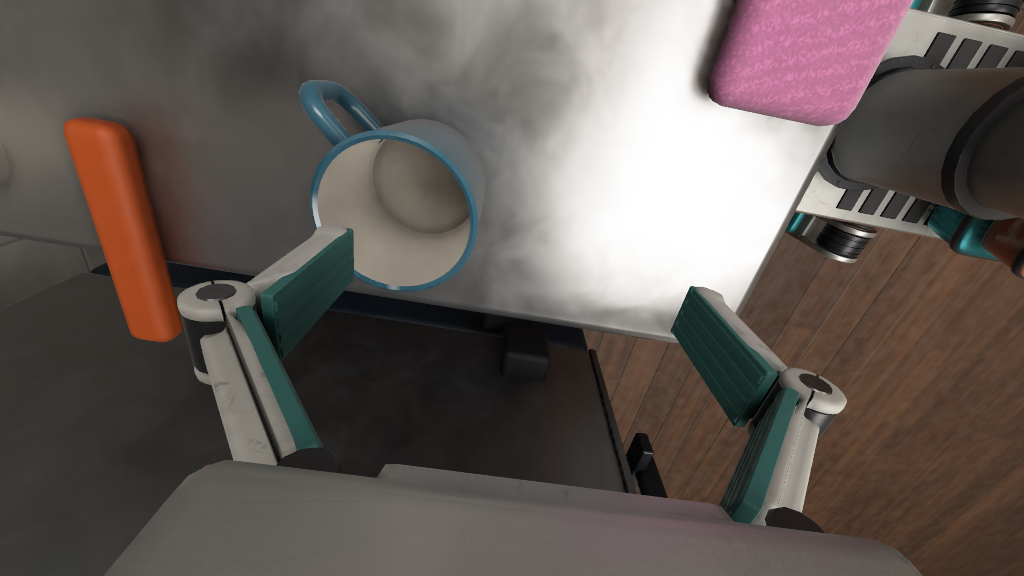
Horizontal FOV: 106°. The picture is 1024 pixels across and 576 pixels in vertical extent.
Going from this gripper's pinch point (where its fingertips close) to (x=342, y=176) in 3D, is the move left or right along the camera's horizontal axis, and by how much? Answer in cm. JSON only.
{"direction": "left", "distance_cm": 10.4}

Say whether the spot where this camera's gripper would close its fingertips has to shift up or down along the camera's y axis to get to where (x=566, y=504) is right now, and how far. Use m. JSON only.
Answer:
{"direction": "down", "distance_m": 0.031}

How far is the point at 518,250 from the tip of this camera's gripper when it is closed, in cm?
14.7

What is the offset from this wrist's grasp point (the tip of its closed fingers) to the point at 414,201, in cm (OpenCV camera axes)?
(-7.7, -6.2, 12.1)

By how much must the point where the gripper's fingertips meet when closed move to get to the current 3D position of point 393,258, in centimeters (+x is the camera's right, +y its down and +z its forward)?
(-8.2, -1.7, 8.6)

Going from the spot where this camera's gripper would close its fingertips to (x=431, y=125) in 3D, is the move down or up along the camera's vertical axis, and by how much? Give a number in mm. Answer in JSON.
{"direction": "up", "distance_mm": 98}

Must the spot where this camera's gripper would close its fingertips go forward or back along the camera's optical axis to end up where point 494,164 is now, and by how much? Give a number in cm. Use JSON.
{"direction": "forward", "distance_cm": 11.3}

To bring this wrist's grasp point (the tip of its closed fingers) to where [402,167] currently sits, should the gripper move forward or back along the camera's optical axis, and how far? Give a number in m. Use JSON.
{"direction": "forward", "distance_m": 0.109}

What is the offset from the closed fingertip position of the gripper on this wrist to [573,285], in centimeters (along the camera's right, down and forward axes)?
(4.8, 0.1, 15.9)

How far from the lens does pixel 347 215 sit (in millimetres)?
245

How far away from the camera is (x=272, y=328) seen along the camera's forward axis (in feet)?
0.377

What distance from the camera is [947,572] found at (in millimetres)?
2216

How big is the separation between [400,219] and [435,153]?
116 mm

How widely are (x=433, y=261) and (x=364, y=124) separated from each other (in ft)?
0.317

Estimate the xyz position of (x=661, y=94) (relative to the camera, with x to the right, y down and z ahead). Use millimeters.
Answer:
(100, -130, 263)

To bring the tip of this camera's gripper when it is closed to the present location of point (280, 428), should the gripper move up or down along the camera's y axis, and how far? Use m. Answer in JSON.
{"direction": "down", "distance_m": 0.029}

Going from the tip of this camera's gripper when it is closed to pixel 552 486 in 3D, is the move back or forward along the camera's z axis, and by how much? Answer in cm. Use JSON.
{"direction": "back", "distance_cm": 11.3}

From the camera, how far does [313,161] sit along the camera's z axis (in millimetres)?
286

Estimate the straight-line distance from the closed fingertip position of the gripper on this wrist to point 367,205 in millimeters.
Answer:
156
